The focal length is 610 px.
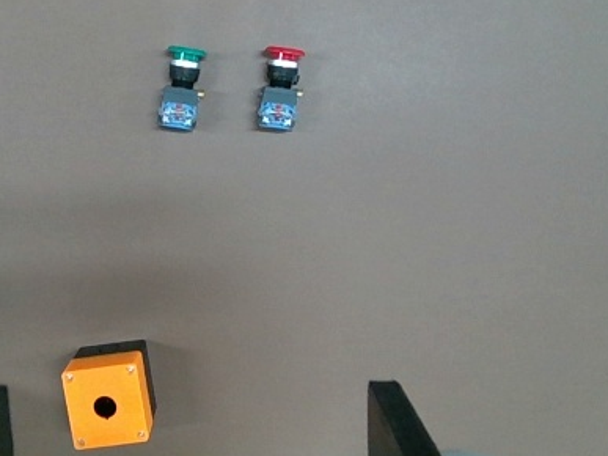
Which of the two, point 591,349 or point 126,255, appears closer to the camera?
point 126,255

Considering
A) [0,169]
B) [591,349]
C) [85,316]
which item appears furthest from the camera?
[591,349]

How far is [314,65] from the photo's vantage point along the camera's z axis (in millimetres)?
593

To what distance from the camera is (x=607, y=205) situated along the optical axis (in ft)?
2.133

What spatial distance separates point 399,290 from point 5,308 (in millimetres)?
407

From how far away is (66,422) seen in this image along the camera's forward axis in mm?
635

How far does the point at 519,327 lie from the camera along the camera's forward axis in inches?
26.21

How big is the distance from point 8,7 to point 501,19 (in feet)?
1.590

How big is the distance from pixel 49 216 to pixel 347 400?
0.363 m

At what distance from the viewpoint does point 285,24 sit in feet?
1.909

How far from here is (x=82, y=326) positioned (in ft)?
2.027

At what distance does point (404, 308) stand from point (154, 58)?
358 millimetres

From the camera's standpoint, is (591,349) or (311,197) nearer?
(311,197)

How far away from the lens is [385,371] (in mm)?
660

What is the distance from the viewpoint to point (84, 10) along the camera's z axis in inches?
21.97

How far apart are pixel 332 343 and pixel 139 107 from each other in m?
0.311

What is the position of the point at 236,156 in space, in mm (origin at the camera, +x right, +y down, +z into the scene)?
(-68, -72, 602)

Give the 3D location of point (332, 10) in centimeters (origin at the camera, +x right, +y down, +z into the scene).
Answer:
(2.7, -21.3, 58.4)

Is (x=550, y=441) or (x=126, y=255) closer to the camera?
(x=126, y=255)

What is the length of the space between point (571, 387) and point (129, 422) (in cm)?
45.4

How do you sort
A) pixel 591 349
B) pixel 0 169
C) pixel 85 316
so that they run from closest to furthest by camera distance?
pixel 0 169 < pixel 85 316 < pixel 591 349

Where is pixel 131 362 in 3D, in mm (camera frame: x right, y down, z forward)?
(-164, 127, 572)

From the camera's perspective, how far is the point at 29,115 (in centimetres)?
57.1
